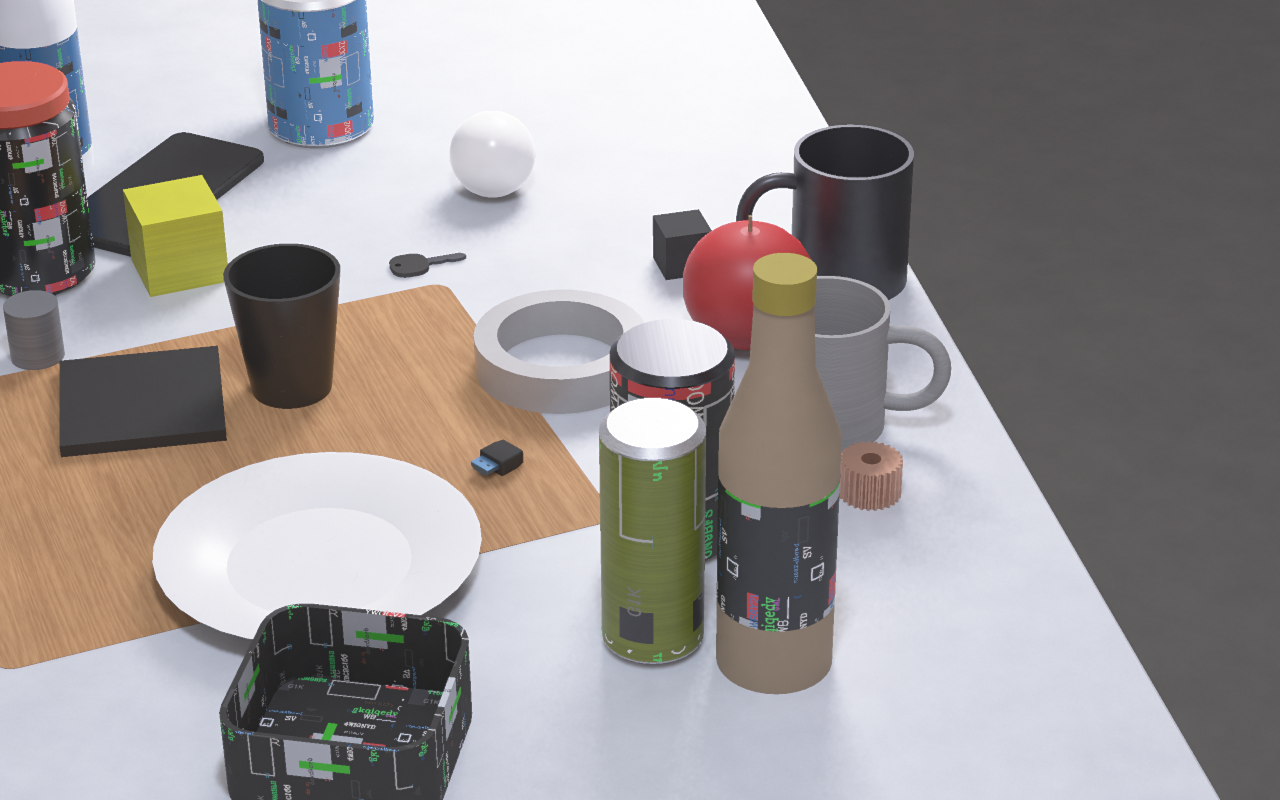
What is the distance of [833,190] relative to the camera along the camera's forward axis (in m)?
1.65

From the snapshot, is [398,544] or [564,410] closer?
[398,544]

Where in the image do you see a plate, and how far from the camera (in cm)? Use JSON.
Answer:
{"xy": [316, 540], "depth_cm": 147.4}

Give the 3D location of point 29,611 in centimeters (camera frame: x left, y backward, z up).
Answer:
(32.3, -142.7, -11.2)

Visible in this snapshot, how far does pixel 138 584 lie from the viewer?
4.748ft

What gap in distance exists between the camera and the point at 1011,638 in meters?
1.41

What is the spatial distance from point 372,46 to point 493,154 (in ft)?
0.91

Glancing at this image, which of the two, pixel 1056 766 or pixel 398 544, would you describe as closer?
pixel 1056 766

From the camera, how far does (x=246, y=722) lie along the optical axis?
132.0 cm

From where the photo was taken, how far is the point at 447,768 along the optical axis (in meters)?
1.30

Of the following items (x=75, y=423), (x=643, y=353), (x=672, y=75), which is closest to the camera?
(x=643, y=353)

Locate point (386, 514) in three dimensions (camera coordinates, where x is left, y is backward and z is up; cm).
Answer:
(14.0, -149.2, -6.3)

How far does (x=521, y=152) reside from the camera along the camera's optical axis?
1.78 metres

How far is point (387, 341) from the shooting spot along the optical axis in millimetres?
1657

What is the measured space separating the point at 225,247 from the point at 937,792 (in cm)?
63.9

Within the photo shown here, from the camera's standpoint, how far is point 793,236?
163.3 cm

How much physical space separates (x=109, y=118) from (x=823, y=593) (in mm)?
794

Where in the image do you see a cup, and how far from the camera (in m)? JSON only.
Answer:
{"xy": [286, 321], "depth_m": 1.551}

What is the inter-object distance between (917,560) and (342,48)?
1.997 ft
